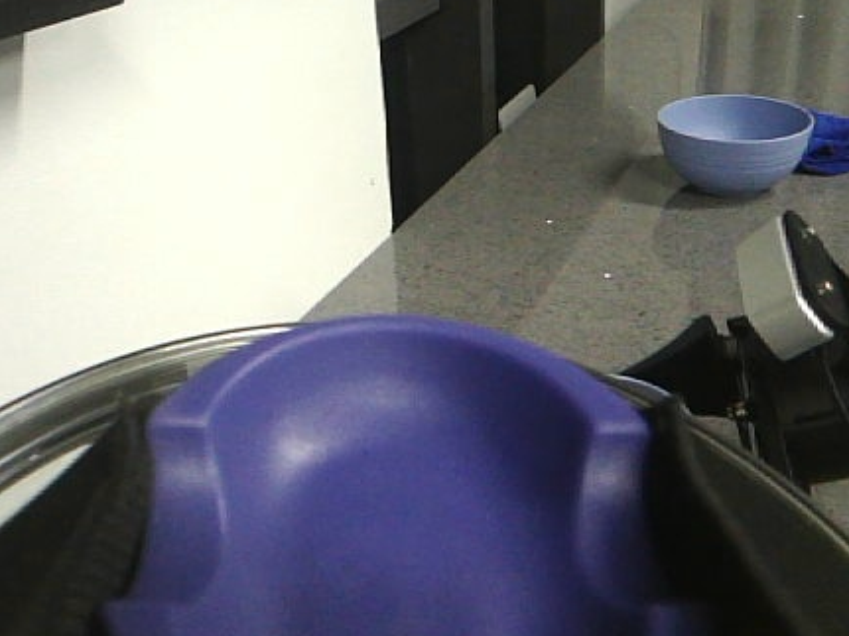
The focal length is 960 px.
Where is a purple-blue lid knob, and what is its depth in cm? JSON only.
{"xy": [396, 514], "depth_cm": 10.1}
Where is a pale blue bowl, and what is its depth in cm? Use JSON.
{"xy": [733, 144], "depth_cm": 89.5}
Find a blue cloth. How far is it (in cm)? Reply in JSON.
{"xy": [848, 144], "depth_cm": 100.5}
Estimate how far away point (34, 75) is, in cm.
50.7
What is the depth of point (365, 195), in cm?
86.8
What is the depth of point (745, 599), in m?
0.073
